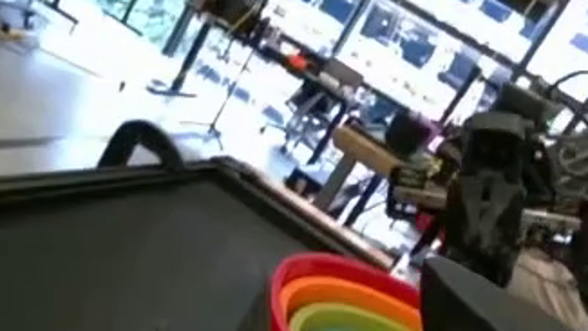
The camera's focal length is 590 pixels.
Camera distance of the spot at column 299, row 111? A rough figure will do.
Its depth is about 432 centimeters.
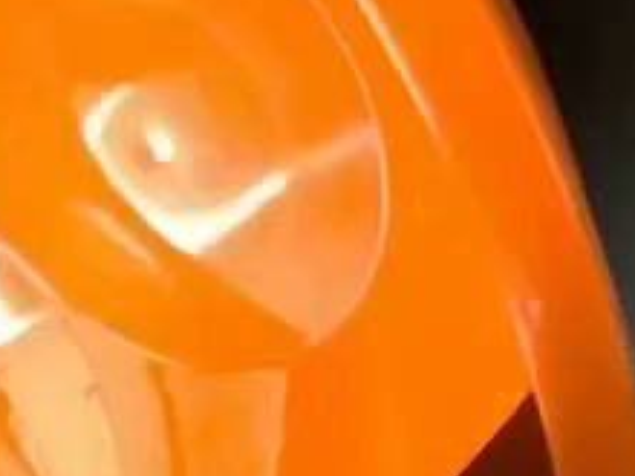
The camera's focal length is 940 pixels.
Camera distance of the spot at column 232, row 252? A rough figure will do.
Its depth is about 15 centimeters.
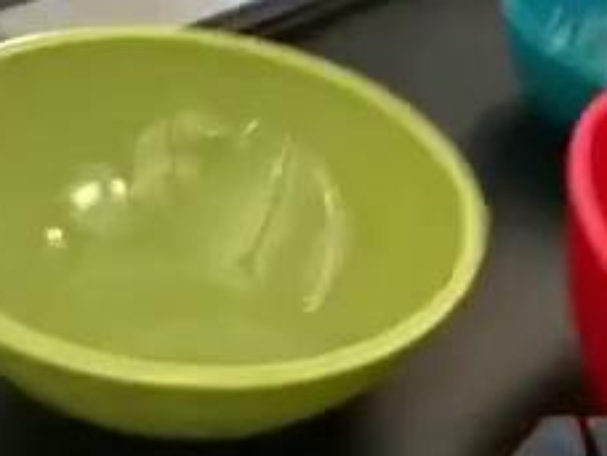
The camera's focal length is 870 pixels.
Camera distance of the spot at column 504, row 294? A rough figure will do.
Its depth is about 41 centimeters.
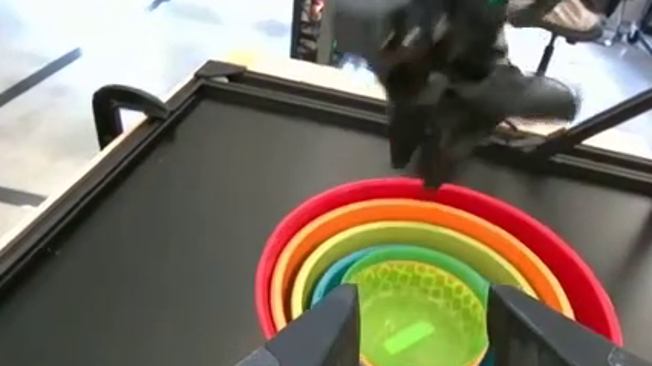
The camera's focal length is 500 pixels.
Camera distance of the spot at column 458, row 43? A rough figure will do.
Its depth is about 31 centimeters.
